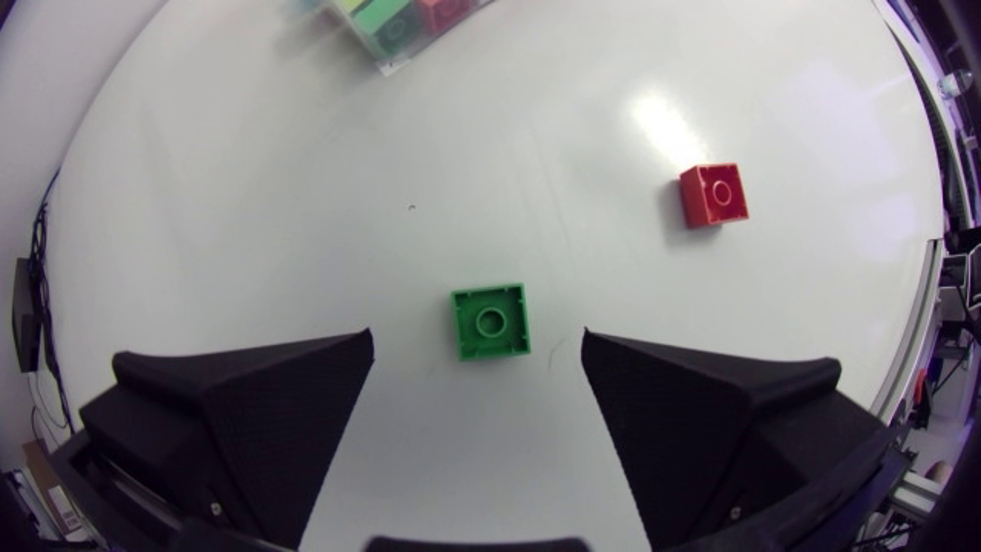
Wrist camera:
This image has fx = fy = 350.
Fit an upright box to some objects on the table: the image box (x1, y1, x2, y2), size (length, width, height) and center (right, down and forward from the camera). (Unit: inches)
- red toy brick: [681, 164, 750, 228]; [1.4, 1.2, 0.9]; [4.9, -1.6, 6.3] in

